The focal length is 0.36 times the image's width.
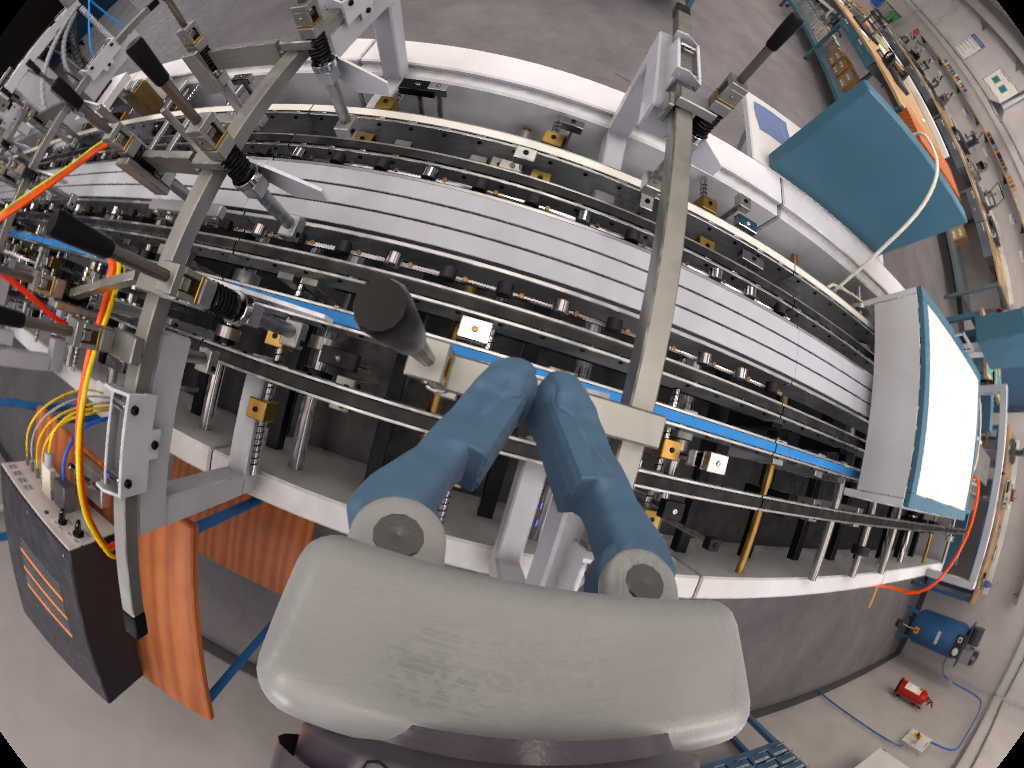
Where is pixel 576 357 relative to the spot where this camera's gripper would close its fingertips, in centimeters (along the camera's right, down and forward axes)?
(13.0, -5.8, 65.8)

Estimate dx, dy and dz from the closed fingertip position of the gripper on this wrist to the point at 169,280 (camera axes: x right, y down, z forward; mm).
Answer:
(-299, -90, 92)

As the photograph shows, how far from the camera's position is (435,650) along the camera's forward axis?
35 mm

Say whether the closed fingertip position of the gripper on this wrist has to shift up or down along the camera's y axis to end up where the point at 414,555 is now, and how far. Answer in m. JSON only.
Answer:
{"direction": "down", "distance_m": 0.028}

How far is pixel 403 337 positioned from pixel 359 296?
0.83 inches

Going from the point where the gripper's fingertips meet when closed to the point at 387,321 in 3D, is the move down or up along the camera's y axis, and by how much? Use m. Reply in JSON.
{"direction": "up", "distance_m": 0.021}

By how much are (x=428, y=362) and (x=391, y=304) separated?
11.7 cm

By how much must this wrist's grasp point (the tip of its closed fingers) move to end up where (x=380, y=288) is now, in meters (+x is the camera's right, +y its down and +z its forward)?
(-0.047, -0.031, -0.017)

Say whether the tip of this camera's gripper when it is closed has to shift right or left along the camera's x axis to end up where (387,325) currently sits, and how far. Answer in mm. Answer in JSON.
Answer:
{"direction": "left", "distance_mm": 44}

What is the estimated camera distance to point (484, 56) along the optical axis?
679mm

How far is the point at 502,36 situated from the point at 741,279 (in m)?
2.168

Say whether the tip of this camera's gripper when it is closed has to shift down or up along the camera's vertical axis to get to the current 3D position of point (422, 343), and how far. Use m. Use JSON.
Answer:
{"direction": "up", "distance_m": 0.019}

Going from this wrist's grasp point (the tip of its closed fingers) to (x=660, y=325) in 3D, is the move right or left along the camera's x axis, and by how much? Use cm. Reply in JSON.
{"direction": "right", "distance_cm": 14.2}

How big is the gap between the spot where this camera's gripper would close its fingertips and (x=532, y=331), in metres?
0.506

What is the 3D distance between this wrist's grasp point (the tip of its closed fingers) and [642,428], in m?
0.231

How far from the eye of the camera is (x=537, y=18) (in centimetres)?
162.0

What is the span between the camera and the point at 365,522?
0.061m

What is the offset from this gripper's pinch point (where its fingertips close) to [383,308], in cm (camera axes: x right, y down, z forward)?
(-4.5, -2.5, -1.7)

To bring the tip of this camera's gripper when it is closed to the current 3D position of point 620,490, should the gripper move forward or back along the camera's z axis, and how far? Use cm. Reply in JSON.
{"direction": "back", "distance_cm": 3.5}

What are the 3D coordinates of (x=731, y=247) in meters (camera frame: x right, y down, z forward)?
(0.513, -0.319, 0.727)
